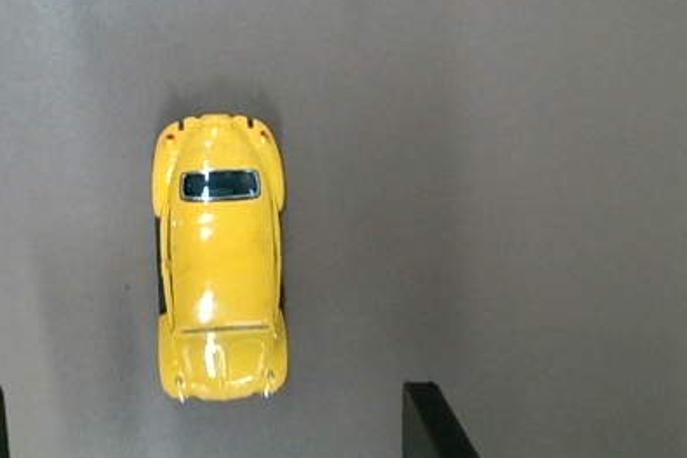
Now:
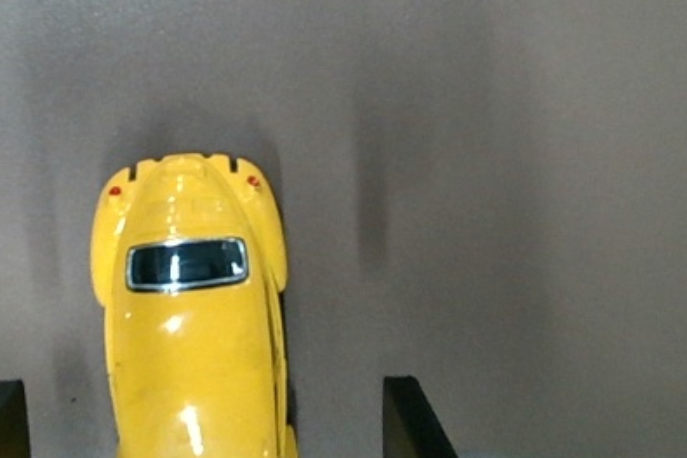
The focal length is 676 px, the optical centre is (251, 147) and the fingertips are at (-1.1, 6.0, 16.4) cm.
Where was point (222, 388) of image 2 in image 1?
[240, 266]
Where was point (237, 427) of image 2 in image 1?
[248, 292]
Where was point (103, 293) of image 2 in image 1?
[160, 202]
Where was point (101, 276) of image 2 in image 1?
[160, 191]
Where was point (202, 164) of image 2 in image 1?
[229, 121]
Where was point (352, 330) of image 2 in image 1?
[327, 239]
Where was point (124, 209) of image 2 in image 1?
[176, 149]
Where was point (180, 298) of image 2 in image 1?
[213, 206]
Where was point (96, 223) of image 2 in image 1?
[156, 157]
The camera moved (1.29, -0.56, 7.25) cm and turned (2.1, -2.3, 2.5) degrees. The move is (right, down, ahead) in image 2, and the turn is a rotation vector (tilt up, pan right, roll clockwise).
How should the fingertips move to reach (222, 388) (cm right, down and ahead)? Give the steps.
Same point in image 1: (240, 266)
Lens distortion: small
With the camera's turn undone = (240, 266) rotated by (-2.1, 2.3, -2.5) degrees = (273, 292)
Shift in y = 292 - 388 = -96 px
Pixels from centre = 292 - 147 = 145 px
Depth = (focal length * move down - pixels from centre * move ahead) / shift = (676 * (-0.56) - 145 * 7.25) / (-96) = (-378.56 - 1051.25) / (-96) = -1429.81 / (-96) = 14.9 cm
Right of the camera = (x - centre x) * depth / focal length = (222 - 251) * 14.9 / 676 = -0.6 cm
Down from the camera = (y - centre y) * depth / focal length = (388 - 147) * 14.9 / 676 = 5.3 cm
From the fingertips = (right, down, depth) - fingertips = (-0.6, 5.3, 14.9) - (-1.1, 6.0, 16.4) = (0.5, -0.7, -1.5) cm
Between the fingers? yes
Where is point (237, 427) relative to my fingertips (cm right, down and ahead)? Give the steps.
Same point in image 1: (248, 292)
Lens distortion: small
With the camera's turn undone = (248, 292) rotated by (-2.1, 2.3, -2.5) degrees = (282, 318)
Shift in y = 318 - 427 = -109 px
Pixels from centre = 318 - 147 = 171 px
Depth = (focal length * move down - pixels from centre * move ahead) / shift = (676 * (-0.56) - 171 * 7.25) / (-109) = (-378.56 - 1239.75) / (-109) = -1618.31 / (-109) = 14.8 cm
Right of the camera = (x - centre x) * depth / focal length = (237 - 251) * 14.8 / 676 = -0.3 cm
Down from the camera = (y - centre y) * depth / focal length = (427 - 147) * 14.8 / 676 = 6.1 cm
From the fingertips = (right, down, depth) - fingertips = (-0.3, 6.1, 14.8) - (-1.1, 6.0, 16.4) = (0.8, 0.1, -1.6) cm
Between the fingers? yes
